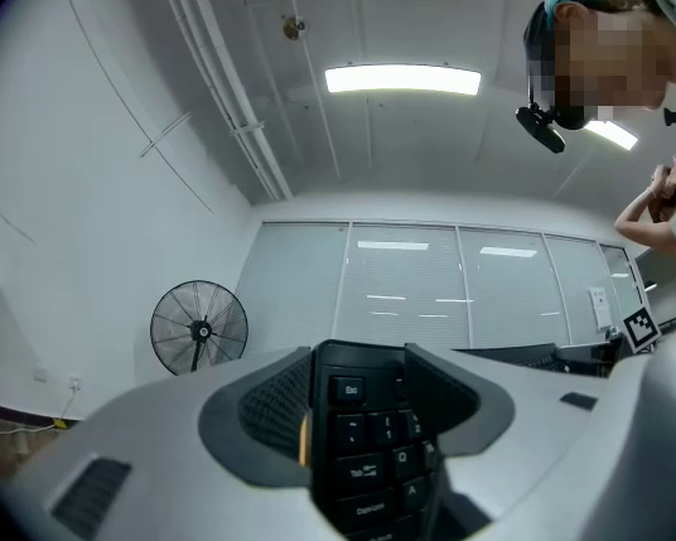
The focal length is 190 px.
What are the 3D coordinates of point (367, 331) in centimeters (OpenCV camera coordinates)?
(17.2, 36.2, 110.0)

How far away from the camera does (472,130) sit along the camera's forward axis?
131.5 cm

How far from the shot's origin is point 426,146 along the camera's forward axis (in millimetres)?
1594

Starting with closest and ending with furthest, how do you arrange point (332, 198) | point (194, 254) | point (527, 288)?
point (527, 288)
point (194, 254)
point (332, 198)

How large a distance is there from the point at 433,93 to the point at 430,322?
1981mm

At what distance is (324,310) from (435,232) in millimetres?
938

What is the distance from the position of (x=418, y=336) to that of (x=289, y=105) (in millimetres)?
2232

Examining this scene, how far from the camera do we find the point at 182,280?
1.063m

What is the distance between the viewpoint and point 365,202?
1516 mm

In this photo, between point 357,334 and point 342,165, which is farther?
point 342,165

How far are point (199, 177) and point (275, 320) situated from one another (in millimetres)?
1192

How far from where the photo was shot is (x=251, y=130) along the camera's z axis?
4.358ft

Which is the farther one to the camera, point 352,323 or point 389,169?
point 389,169

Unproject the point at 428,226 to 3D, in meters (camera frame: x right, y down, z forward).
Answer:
(0.651, -0.318, 1.259)

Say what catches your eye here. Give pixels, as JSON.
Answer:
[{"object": "keyboard", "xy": [368, 445]}]

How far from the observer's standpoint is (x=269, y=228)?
5.338 feet

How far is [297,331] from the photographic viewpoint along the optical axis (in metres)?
1.214

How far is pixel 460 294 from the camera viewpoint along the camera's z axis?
1028mm
